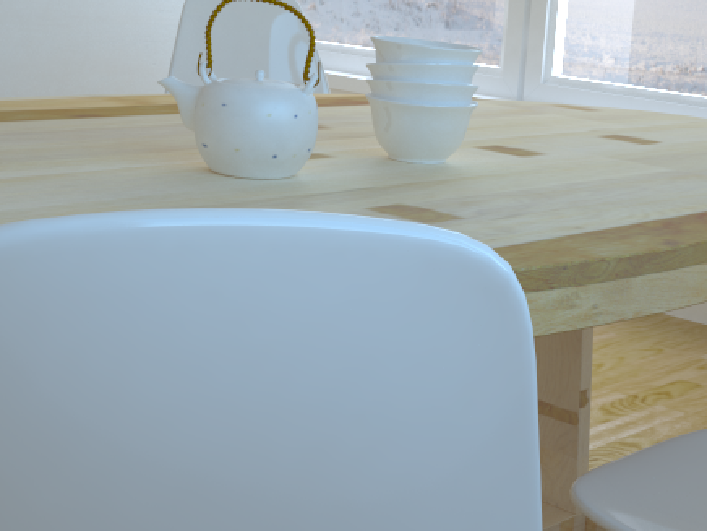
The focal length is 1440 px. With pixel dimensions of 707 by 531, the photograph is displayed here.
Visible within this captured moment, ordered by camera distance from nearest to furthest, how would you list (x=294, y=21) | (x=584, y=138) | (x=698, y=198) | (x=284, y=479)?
(x=284, y=479) → (x=698, y=198) → (x=584, y=138) → (x=294, y=21)

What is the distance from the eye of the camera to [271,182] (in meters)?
1.66

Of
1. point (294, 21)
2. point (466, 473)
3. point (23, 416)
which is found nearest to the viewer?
point (23, 416)

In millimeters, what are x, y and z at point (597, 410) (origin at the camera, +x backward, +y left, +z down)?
(-3316, -554, 323)

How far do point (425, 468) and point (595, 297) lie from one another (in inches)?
30.5

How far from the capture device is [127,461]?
0.59 meters

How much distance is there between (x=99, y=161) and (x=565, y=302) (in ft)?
2.08

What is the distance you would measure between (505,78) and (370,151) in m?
2.73

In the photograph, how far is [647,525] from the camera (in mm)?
1440

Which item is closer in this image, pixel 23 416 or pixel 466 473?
pixel 23 416

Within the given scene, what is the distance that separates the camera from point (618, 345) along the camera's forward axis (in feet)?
12.7

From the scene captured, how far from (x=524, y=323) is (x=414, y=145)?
4.09ft

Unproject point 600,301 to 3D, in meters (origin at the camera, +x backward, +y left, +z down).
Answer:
(-1.39, -0.24, 0.03)

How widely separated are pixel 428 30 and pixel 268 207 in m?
3.43

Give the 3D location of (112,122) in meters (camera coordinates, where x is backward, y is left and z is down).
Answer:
(-2.05, 0.34, -0.20)

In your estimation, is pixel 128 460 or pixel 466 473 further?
pixel 466 473

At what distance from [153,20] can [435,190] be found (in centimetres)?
232

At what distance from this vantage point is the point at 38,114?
208cm

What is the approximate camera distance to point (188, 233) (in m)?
0.56

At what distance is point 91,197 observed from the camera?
1.50 metres

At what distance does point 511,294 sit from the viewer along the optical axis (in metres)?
0.62

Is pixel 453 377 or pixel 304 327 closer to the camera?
pixel 304 327

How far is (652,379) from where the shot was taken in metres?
3.58
